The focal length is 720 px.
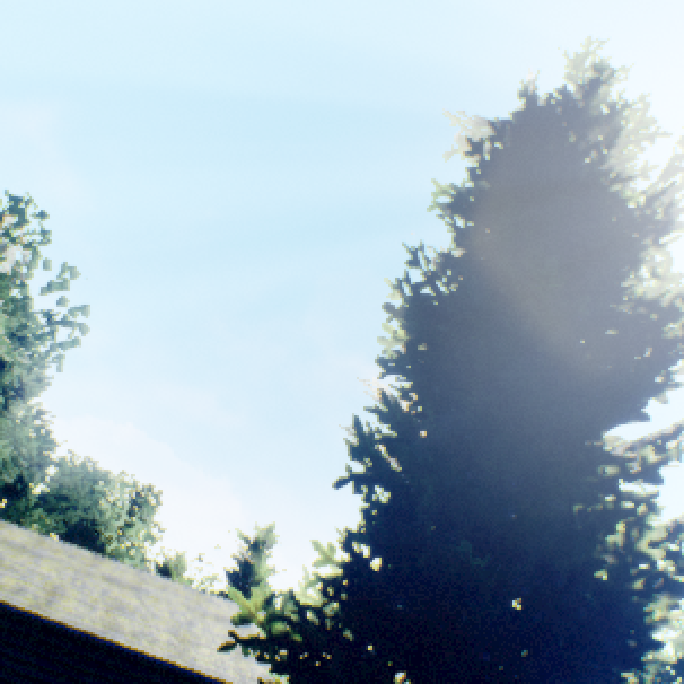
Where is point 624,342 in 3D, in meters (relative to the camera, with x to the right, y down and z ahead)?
(5.08, 0.03, 14.35)

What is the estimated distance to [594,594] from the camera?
1140cm

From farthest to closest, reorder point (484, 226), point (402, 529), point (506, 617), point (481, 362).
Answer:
1. point (484, 226)
2. point (481, 362)
3. point (402, 529)
4. point (506, 617)

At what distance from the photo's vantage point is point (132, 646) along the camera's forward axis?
13.6 m

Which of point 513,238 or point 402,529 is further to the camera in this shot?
point 513,238

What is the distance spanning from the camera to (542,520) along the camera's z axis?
11203 mm

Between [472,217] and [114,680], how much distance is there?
1285cm

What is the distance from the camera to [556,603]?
1193 centimetres

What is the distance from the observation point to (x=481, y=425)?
12.7 m

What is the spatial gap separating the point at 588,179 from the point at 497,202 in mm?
1788

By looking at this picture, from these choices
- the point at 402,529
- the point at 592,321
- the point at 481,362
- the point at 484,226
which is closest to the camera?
the point at 402,529

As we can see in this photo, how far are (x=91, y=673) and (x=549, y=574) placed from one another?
9.43 metres

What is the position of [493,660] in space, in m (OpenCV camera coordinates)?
(2.25, 4.94, 11.54)

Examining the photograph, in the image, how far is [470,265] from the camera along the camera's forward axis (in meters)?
14.4

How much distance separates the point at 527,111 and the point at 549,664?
1138cm

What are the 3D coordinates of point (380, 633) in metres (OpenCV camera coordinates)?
(0.56, 4.78, 11.93)

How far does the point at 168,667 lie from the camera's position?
13730 millimetres

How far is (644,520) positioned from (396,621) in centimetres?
423

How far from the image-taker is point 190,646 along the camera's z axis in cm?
1494

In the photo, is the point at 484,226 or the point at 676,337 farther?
the point at 484,226

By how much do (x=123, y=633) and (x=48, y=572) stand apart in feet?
11.3

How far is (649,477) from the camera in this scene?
39.3 ft

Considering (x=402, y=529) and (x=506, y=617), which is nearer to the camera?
(x=506, y=617)
